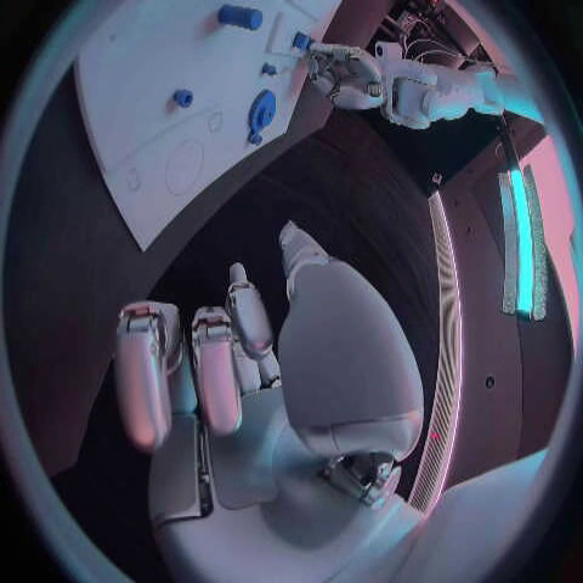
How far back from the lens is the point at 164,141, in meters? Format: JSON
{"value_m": 0.112}
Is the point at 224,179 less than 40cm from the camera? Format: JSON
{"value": true}
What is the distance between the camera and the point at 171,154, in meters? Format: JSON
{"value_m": 0.131}
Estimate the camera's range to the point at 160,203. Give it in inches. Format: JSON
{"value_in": 6.2}
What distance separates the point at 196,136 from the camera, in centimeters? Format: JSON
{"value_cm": 14.6}
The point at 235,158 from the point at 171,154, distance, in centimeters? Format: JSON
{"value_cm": 14.4}
